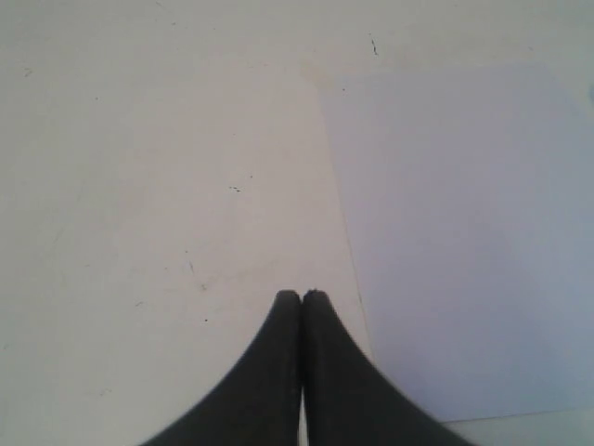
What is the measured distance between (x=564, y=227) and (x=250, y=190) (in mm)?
200

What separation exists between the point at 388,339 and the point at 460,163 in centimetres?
15.2

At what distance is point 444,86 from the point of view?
392 mm

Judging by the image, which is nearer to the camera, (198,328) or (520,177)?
(198,328)

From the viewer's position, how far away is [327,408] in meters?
0.068

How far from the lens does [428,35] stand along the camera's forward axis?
1.488 ft

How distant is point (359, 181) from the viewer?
0.313 meters

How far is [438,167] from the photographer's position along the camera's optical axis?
1.059 ft

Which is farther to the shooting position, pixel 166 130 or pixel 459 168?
pixel 166 130

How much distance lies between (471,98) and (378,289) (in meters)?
0.211

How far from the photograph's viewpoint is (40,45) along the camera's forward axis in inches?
17.40

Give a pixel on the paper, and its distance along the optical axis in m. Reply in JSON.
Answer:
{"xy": [465, 242], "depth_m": 0.277}

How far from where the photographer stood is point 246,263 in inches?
10.43

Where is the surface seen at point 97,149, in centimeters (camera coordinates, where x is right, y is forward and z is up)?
(-14.5, 33.7, 3.9)

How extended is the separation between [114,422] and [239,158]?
18.5 centimetres

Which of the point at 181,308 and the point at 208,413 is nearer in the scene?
the point at 208,413

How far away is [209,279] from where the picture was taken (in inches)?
10.16

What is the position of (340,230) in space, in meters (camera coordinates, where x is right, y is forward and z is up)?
(0.028, 0.283, -0.018)
